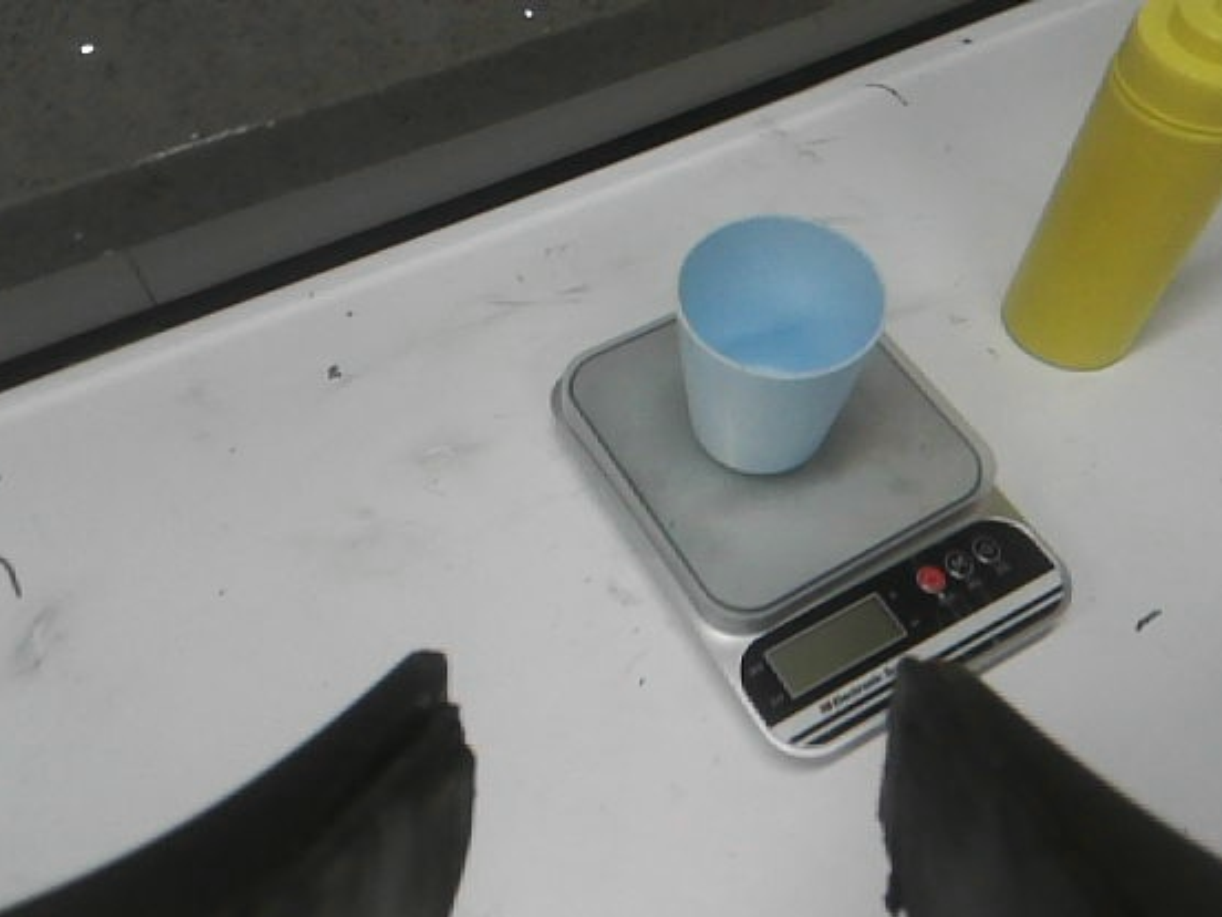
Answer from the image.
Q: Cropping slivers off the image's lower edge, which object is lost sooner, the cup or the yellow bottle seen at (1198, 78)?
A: the cup
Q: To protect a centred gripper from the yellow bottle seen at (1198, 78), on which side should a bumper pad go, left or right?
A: right
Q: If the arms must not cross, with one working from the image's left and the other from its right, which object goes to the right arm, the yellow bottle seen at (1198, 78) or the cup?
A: the yellow bottle
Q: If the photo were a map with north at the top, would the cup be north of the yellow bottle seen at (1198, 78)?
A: no
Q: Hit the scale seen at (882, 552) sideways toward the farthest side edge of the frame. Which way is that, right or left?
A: left
